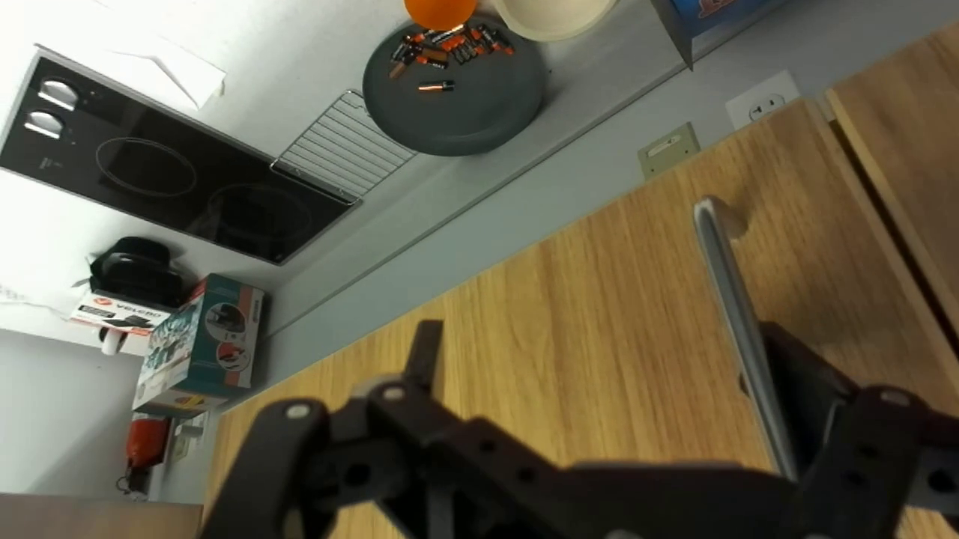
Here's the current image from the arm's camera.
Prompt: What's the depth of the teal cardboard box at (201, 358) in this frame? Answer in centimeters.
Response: 110.1

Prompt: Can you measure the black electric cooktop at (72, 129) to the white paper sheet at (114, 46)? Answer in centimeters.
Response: 18.7

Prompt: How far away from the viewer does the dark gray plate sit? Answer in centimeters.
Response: 80.8

